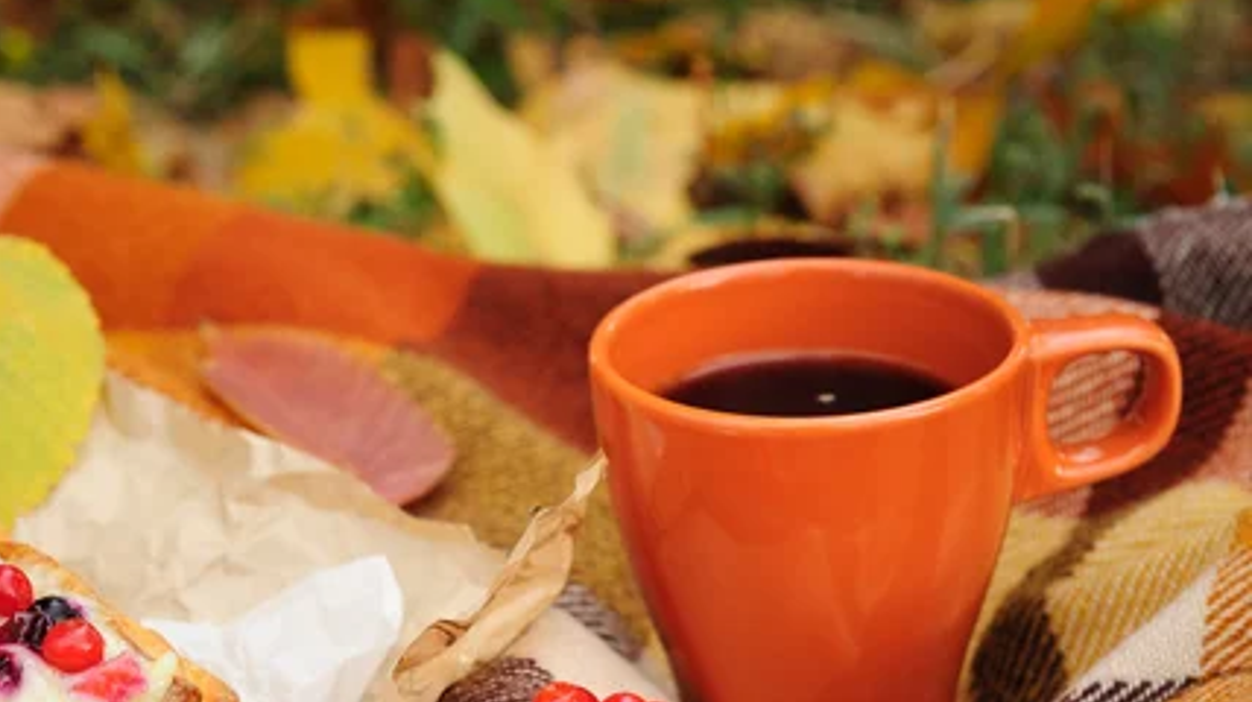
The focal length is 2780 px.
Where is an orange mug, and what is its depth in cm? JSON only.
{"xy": [843, 501], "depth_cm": 52.2}
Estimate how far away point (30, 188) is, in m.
0.76
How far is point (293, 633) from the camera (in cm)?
57.0
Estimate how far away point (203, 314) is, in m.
0.73
